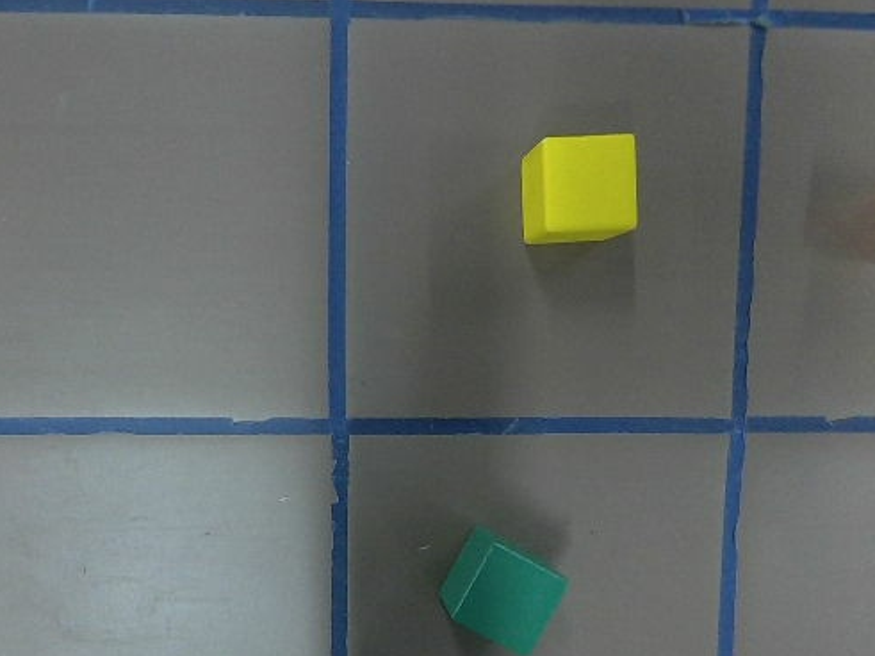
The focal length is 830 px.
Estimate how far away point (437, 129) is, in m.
0.478
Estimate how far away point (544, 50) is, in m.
0.476
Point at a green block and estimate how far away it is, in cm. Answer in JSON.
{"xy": [501, 594], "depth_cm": 45.1}
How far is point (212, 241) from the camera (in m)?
0.479
